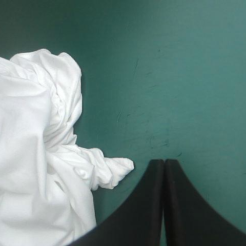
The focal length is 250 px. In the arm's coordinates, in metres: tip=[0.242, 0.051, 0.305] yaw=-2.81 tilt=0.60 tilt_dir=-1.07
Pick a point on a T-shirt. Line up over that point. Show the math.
T-shirt: at (33, 154)
Going straight down, the gripper lands at: (179, 173)
Offset right in the picture ≈ -0.173 m
Offset up in the picture ≈ 0.019 m
Picture right, in the arm's axes = (cos(yaw), sin(yaw)) = (cos(-2.81), sin(-2.81)) = (-0.946, -0.326)
Picture up, in the arm's axes = (-sin(yaw), cos(yaw)) = (0.326, -0.946)
Move = offset right × picture right + offset up × picture up = -0.173 × (-0.946, -0.326) + 0.019 × (0.326, -0.946) = (0.170, 0.038) m
Target = tip + move = (0.242, 0.051) + (0.170, 0.038) = (0.412, 0.089) m
Length of the move = √(0.170² + 0.038²) = 0.174 m
Lined up already (within 0.02 m)? 0.174 ≥ 0.02, so no
